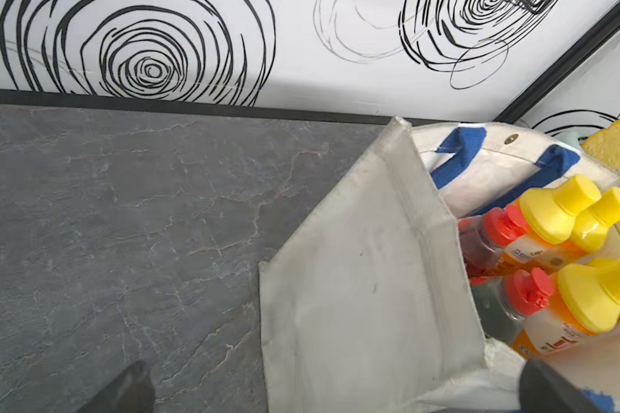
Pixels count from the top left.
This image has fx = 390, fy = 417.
**Question:** How far must I translate sideways so my jaws align with the white shopping bag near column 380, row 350? Round it.
**Answer:** Right: 0.03 meters

**Question:** How far ahead, along the approach direction, is the white shopping bag from the gripper fingers? Round it.
**Answer:** 0.10 meters

